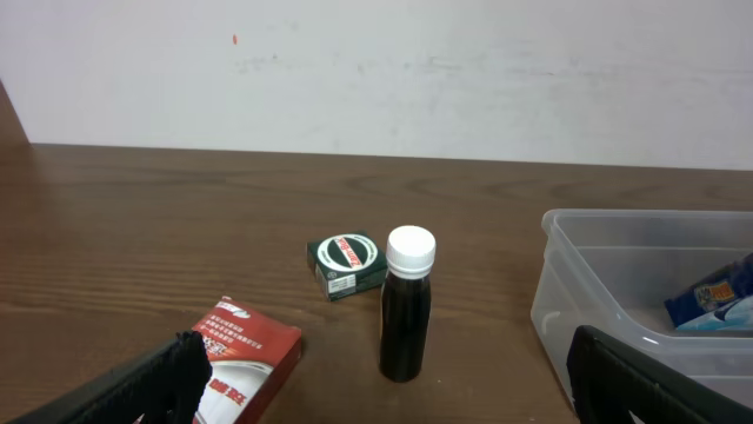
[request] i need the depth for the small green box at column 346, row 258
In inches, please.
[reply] approx. 14 in
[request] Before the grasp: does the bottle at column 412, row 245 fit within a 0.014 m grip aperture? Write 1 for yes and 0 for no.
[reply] 0
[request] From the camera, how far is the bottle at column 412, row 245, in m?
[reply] approx. 0.23 m
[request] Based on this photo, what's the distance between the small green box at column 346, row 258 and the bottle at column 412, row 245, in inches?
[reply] approx. 5 in
